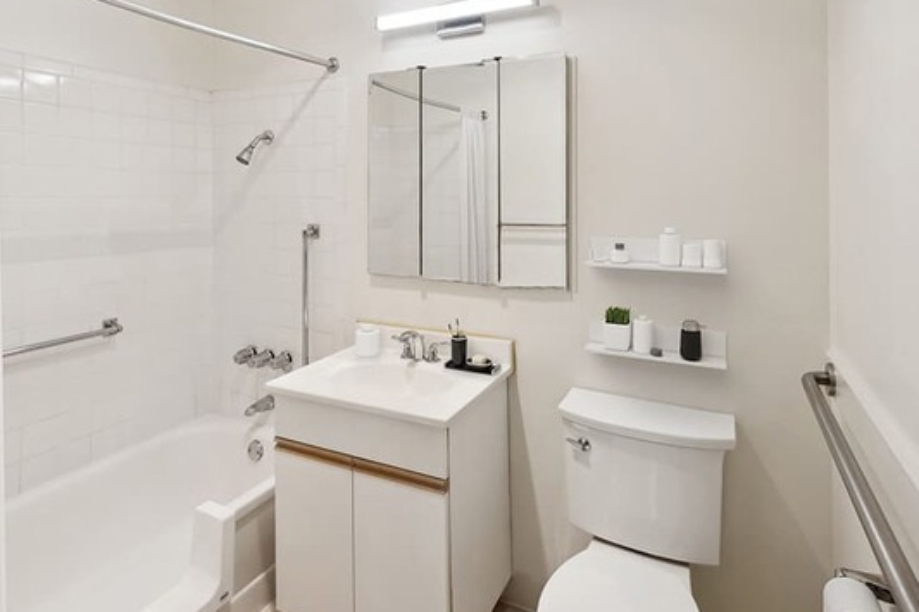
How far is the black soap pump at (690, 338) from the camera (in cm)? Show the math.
Edges: (690, 319), (690, 362)
Physical size ≈ 12.8 cm
Apparent size = 362 - 319 = 43 px
Focal length ≈ 540 px
Distance from the camera = focal length · physical size / apparent size = 540 · 12.8 / 43 = 160.7 cm
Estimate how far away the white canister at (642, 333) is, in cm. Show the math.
Edges: (643, 315), (643, 355)
Physical size ≈ 12.1 cm
Apparent size = 355 - 315 = 40 px
Distance from the camera = focal length · physical size / apparent size = 540 · 12.1 / 40 = 163.3 cm
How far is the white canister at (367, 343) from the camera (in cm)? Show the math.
Edges: (367, 323), (367, 358)
Physical size ≈ 13.1 cm
Apparent size = 358 - 323 = 35 px
Distance from the camera = focal length · physical size / apparent size = 540 · 13.1 / 35 = 202.1 cm
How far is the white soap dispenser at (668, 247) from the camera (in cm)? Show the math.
Edges: (670, 227), (668, 266)
Physical size ≈ 11.9 cm
Apparent size = √((670 - 668)² + (266 - 227)²) = 39 px
Distance from the camera = focal length · physical size / apparent size = 540 · 11.9 / 39 = 164.8 cm
